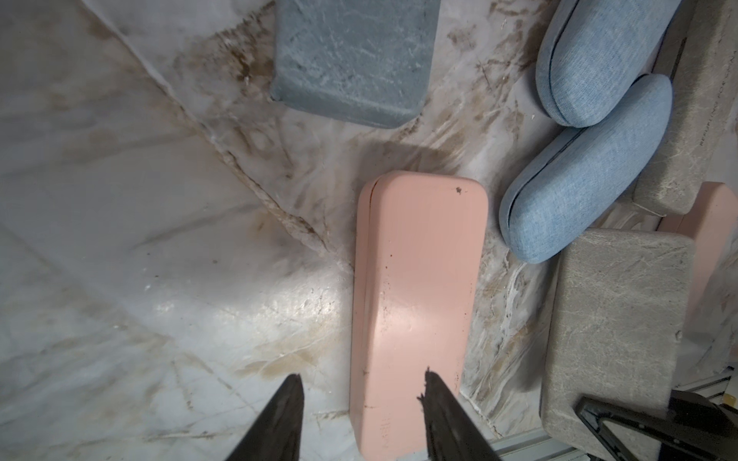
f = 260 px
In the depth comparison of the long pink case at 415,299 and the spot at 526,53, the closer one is the long pink case at 415,299.
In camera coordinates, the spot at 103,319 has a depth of 11.5 cm.
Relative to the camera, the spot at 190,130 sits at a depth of 11.2 cm.
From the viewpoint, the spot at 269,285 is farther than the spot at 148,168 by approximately 2.9 cm.
